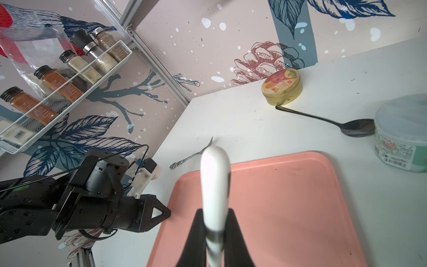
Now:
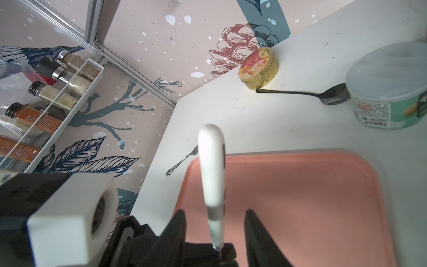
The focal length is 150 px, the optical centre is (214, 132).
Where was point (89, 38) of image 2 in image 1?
[124, 21]
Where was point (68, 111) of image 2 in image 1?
[90, 84]
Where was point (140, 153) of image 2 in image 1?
[145, 141]
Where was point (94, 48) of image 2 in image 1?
[126, 31]
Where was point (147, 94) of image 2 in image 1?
[164, 86]
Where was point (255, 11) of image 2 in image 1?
[288, 33]
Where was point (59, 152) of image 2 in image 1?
[71, 121]
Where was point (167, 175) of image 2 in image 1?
[171, 168]
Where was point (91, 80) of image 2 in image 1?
[118, 61]
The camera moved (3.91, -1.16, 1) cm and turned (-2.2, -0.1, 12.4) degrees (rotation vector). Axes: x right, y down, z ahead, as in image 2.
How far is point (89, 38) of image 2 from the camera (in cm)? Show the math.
Same point in image 1: (124, 21)
Lens distortion: small, but non-square pixels can throw off triangulation
Depth by eye ≈ 57.6 cm
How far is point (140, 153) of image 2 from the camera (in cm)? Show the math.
Same point in image 1: (145, 141)
Lens distortion: small
With the camera's turn undone = (145, 141) rotated by (2.2, 0.1, -12.4) degrees = (148, 150)
Shift in x = 148 − 140 = 8 px, too small to triangulate
Depth by eye ≈ 71.6 cm
